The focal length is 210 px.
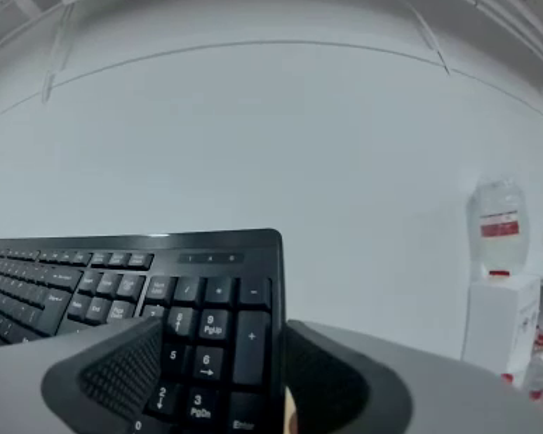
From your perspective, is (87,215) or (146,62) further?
(146,62)

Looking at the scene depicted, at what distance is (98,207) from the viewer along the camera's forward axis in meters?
0.705

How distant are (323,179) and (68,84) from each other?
1.488 metres

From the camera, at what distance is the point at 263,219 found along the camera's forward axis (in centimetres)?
78.4

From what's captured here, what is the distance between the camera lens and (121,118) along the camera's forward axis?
76.9cm

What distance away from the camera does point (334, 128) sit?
2.880ft

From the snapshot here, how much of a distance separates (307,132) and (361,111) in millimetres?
295

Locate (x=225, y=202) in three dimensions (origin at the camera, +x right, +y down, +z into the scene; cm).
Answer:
(-17.0, -5.3, 77.5)

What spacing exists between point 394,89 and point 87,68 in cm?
170.0

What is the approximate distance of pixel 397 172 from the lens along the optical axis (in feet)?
2.907

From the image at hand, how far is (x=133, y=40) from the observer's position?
33.61 inches

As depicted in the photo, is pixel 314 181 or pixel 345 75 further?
pixel 345 75

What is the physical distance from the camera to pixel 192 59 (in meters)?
0.858

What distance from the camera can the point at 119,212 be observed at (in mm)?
716

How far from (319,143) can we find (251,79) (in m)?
0.425

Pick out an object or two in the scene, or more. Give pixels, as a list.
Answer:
- keyboard (117, 278)

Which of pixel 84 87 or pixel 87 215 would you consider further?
pixel 84 87

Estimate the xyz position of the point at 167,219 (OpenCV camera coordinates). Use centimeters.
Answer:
(-39.1, 1.1, 73.9)
